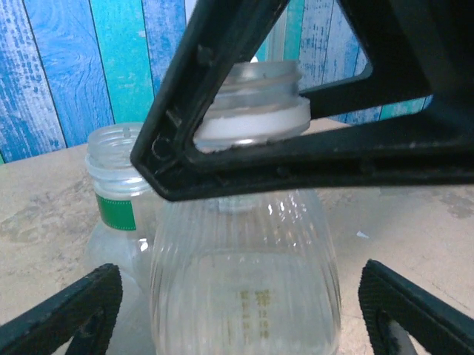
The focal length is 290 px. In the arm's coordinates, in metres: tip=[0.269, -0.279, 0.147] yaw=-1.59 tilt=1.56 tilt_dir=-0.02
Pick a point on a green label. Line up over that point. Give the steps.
Green label: pixel (115, 212)
Where the gripper would land: (240, 278)
Error right in the image ≈ -0.061 m
Error up in the image ≈ 0.049 m
Image right, in the arm's axes = (cos(yaw), sin(yaw)) = (cos(-1.59), sin(-1.59)) = (-0.019, -1.000)
Image up, in the arm's axes = (-sin(yaw), cos(yaw)) = (1.000, -0.019)
Move = error right * image right + error up * image up = -0.061 * (-0.019, -1.000) + 0.049 * (1.000, -0.019) = (0.050, 0.060) m
New position = tip + move = (0.269, -0.279) + (0.050, 0.060) = (0.319, -0.219) m
Distance to move = sqrt(0.050^2 + 0.060^2) = 0.078 m
Already lined up (within 0.02 m)? 0.078 >= 0.02, so no
